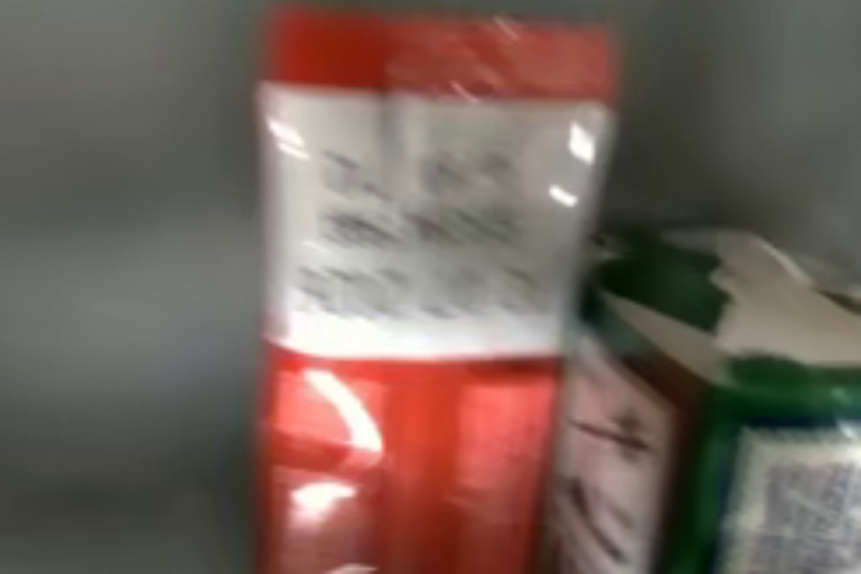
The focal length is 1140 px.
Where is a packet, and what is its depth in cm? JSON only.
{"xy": [439, 117], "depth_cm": 10.7}
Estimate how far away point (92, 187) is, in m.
0.110
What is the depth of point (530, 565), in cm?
12.2
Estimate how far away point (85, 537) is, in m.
0.121
